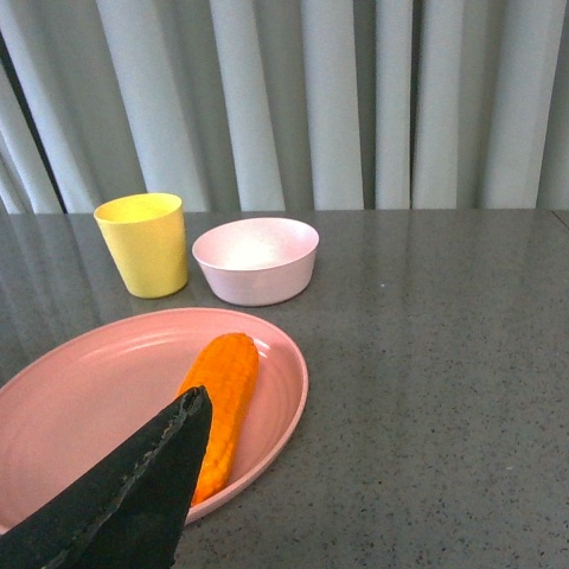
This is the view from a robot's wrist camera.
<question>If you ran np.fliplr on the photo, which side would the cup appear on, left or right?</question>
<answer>right</answer>
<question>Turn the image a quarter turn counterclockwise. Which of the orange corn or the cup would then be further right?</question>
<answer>the orange corn</answer>
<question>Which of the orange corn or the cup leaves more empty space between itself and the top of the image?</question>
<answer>the orange corn</answer>
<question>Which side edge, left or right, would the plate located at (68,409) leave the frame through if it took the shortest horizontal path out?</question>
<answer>left</answer>
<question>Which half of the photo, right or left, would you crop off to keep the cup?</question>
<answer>right</answer>
